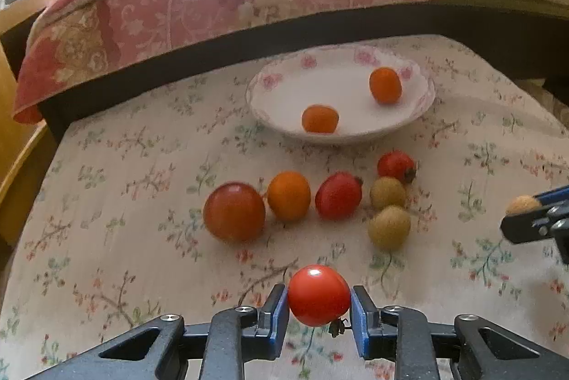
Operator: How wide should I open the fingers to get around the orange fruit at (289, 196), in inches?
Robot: 1.2
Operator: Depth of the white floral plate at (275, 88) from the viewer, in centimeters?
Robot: 34.5
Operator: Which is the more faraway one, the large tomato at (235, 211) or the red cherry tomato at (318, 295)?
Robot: large tomato
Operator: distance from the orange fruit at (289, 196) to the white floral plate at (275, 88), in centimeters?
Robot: 16.8
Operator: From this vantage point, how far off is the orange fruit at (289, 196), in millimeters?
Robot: 234
